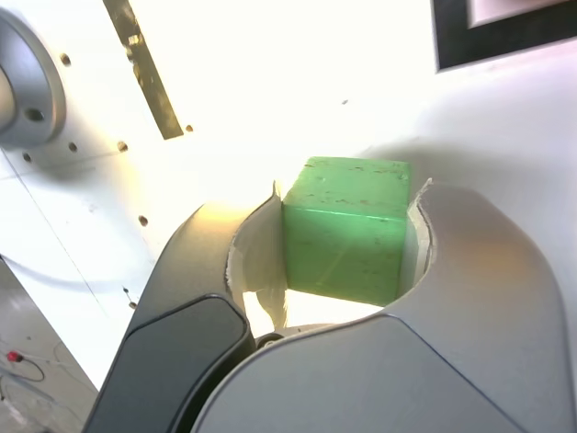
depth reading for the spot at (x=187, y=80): 9 in
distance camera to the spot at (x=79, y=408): 94 in
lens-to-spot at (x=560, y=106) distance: 7 in
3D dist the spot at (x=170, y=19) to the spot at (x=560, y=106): 9 in
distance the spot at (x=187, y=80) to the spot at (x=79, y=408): 114 in
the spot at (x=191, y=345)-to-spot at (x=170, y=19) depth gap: 6 in
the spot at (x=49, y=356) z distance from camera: 84 in
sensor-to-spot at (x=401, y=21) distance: 7 in
